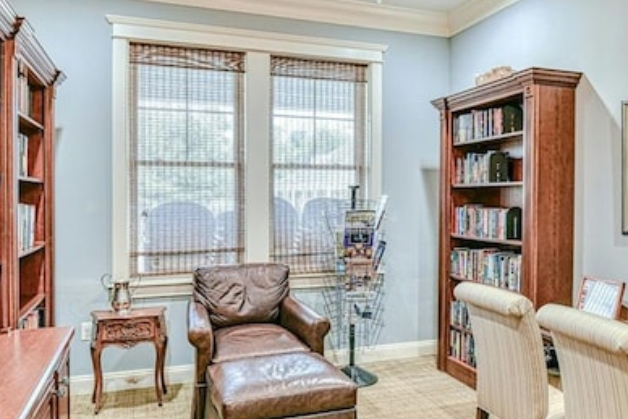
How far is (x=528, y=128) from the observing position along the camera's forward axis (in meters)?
3.38

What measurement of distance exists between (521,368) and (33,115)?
3.05 meters

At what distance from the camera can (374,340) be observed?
4.66 meters

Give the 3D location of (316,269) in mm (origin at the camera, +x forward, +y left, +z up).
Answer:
(4479, -23, -490)

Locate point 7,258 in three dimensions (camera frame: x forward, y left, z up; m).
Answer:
(2.39, 1.32, -0.21)

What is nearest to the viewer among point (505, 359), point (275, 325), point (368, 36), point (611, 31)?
point (505, 359)

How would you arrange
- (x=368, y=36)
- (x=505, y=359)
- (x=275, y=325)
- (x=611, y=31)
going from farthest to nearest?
(x=368, y=36), (x=275, y=325), (x=611, y=31), (x=505, y=359)

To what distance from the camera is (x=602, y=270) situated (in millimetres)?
3248

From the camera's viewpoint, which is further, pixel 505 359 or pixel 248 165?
pixel 248 165

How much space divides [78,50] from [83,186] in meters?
0.96

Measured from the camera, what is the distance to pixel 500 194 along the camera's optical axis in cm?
411

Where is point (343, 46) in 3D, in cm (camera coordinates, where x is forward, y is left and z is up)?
(446, -25, 134)

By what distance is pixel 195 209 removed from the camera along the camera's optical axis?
417 cm

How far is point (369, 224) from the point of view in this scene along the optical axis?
13.5 feet

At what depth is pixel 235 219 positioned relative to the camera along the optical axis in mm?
4281

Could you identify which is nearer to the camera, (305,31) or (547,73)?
(547,73)

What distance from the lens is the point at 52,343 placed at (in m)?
2.24

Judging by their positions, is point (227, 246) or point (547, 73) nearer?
point (547, 73)

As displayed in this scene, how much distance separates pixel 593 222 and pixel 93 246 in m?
3.35

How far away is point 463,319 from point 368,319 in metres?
0.81

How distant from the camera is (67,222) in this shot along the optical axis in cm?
387

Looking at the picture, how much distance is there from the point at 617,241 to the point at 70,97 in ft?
12.1

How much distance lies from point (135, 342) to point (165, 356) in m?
0.48
